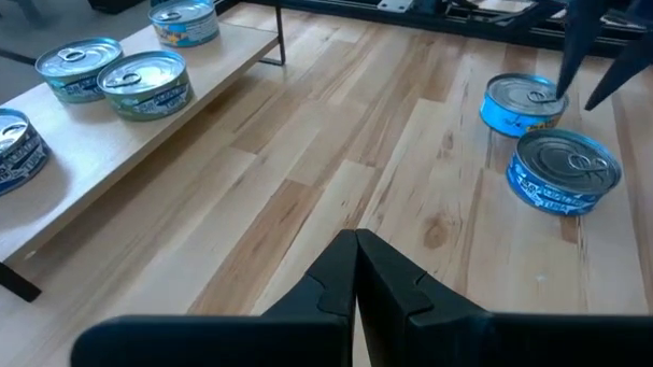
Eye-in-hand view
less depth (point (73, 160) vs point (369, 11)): point (73, 160)
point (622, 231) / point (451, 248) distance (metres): 0.155
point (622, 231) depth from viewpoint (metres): 0.301
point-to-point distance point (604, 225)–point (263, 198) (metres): 0.309
